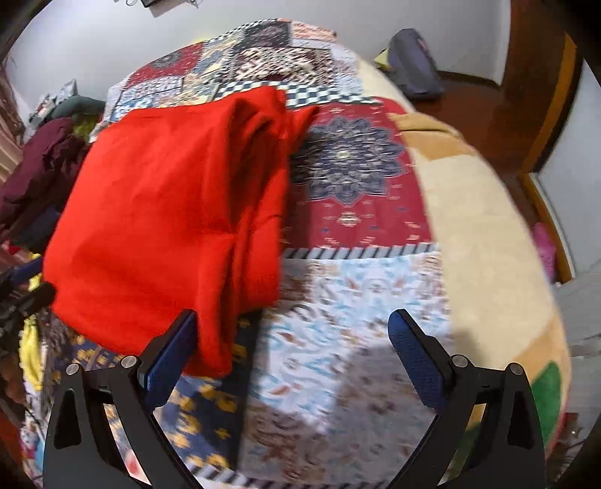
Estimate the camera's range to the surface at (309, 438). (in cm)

9.4

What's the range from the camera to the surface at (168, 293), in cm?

11.3

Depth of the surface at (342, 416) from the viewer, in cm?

9.9

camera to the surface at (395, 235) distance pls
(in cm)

16.0

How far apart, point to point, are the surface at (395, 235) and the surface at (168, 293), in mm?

156

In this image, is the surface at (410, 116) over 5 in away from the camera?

Yes

